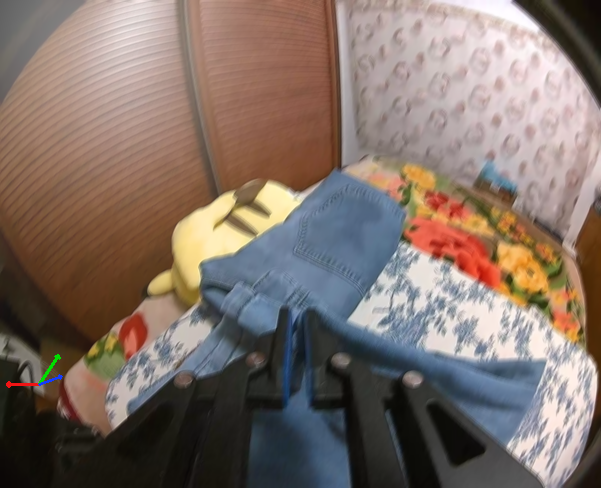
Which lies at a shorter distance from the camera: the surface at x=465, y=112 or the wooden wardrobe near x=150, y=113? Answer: the wooden wardrobe near x=150, y=113
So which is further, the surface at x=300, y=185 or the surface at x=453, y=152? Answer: the surface at x=453, y=152
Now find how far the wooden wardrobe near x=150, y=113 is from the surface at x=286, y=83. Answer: about 0.507 m
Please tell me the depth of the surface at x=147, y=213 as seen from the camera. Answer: about 0.583 m
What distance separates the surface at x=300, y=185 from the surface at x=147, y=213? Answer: about 0.664 m
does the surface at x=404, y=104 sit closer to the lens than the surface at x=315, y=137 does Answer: nope
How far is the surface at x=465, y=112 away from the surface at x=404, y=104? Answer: about 0.520 m
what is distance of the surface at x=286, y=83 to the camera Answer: about 0.715 m
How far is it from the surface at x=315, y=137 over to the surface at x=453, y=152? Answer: about 1.298 m
